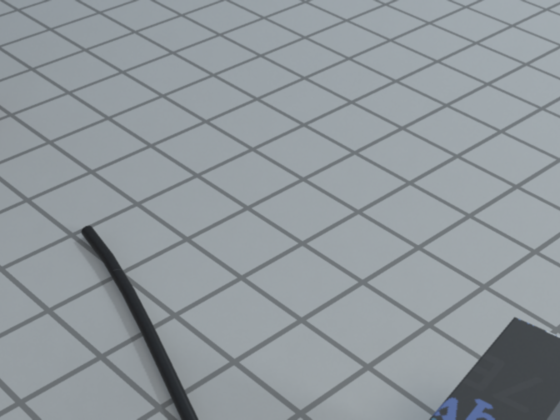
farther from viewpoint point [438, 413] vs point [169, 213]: point [169, 213]
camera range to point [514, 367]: 30.0 centimetres
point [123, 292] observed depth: 42.5 centimetres
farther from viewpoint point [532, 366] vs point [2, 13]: point [2, 13]
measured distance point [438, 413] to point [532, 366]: 3.5 centimetres
